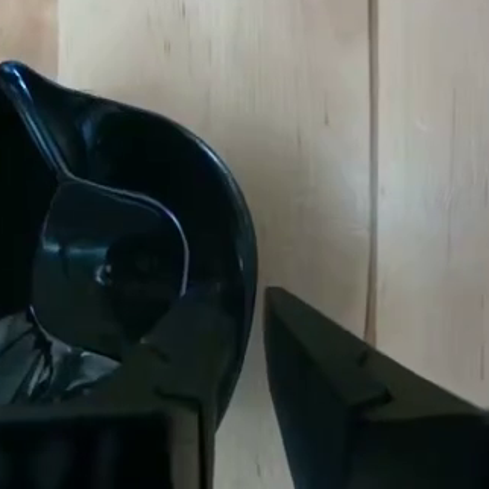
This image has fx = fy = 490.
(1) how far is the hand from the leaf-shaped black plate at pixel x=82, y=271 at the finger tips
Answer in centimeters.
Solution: 4.8
